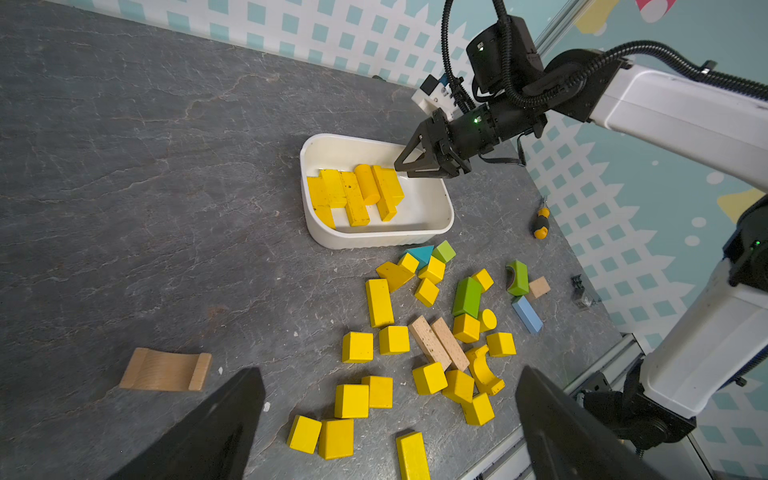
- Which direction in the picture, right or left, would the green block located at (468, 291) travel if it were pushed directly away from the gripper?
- right
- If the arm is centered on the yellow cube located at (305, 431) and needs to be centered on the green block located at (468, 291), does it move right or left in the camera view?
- right
